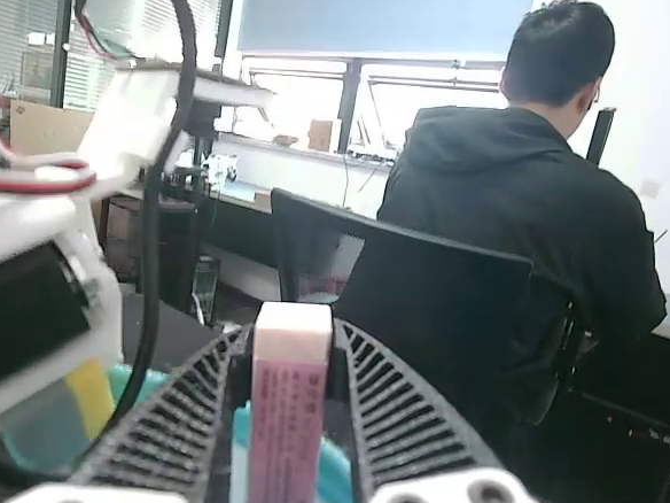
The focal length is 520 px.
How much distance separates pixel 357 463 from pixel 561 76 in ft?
2.580

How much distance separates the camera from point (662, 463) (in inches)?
39.03

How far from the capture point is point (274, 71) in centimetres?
283.9

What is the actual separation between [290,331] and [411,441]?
0.125 ft

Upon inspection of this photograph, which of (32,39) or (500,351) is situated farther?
(32,39)

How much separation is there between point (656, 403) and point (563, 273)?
1.678 feet

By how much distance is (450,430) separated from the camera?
90mm

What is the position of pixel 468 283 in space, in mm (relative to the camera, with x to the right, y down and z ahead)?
(162, 38, 624)

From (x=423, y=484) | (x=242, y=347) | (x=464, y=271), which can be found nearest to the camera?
(x=423, y=484)

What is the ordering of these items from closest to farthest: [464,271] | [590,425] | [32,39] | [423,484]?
[423,484], [464,271], [590,425], [32,39]

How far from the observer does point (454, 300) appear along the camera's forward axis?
2.104ft

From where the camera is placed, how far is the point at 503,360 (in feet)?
2.164

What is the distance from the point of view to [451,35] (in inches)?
88.84

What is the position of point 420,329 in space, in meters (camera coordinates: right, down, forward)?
(0.112, 0.101, 0.674)

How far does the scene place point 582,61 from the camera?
73.4 cm

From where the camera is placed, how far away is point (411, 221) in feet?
2.554

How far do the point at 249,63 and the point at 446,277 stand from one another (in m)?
2.614

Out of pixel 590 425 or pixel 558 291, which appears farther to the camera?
pixel 590 425

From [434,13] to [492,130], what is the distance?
179.3 centimetres

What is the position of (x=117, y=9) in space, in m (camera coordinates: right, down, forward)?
(-1.176, -1.308, 2.825)

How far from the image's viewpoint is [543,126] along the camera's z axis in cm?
72.2

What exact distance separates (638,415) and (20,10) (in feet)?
9.799

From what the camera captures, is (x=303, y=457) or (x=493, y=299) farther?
(x=493, y=299)
